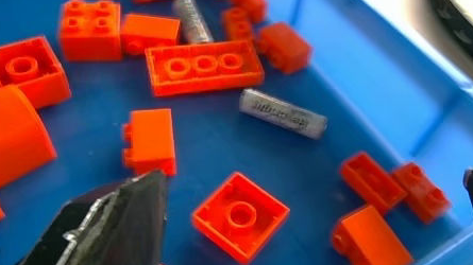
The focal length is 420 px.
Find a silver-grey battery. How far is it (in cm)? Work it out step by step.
Pixel: (259, 105)
Endpoints: (240, 97), (324, 130)
Size in the image = √((324 − 240)² + (130 − 97)²) = 90 px
Physical size ≈ 4.8 cm
Depth = focal length × physical size ÷ size in the image = 420 × 4.8 ÷ 90 = 22.4 cm
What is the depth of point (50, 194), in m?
0.186
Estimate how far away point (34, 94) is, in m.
0.203
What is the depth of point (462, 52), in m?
0.307
